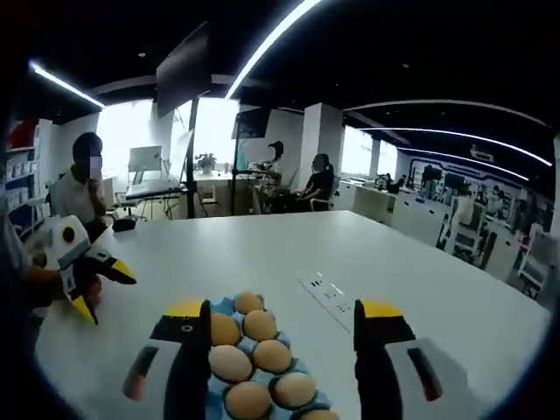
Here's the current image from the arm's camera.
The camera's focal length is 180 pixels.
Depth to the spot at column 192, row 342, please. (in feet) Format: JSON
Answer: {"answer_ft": 0.2}
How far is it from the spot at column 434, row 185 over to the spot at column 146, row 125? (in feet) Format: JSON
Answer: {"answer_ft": 25.2}
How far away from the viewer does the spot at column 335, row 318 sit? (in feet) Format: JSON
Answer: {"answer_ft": 0.9}
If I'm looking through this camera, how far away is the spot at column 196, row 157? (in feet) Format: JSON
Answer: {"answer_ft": 9.4}
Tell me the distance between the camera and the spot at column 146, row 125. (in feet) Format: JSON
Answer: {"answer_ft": 10.0}
